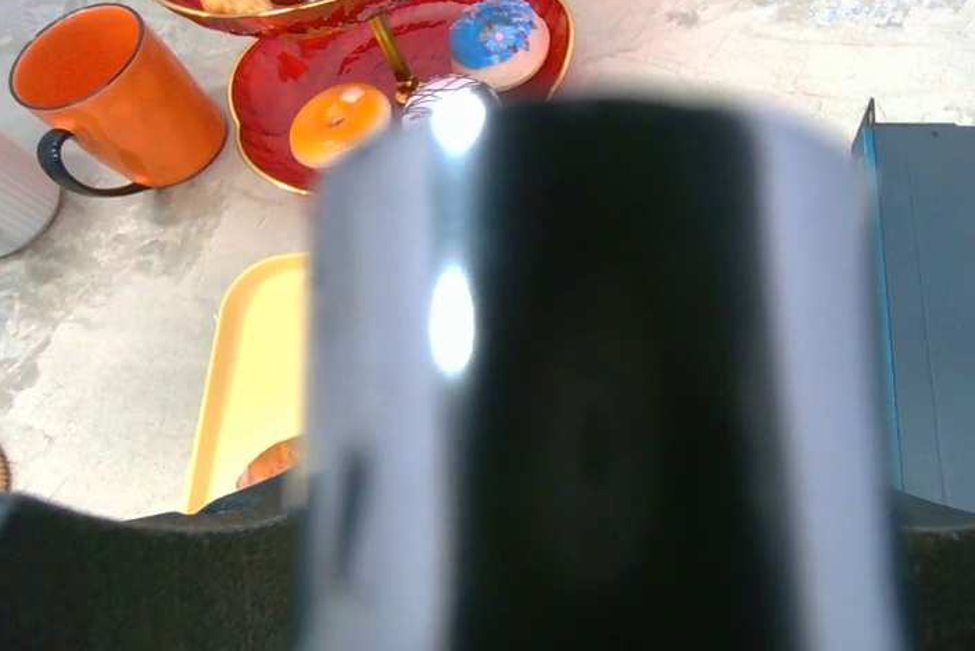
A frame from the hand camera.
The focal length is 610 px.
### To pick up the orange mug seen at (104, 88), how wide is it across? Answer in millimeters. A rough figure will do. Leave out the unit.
103

